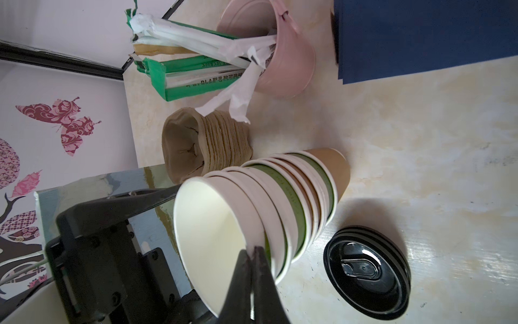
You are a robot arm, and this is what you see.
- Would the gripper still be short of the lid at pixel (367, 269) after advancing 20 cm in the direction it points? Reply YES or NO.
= NO
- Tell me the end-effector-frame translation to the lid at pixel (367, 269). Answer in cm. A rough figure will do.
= 14 to the right, then 13 down, then 8 forward
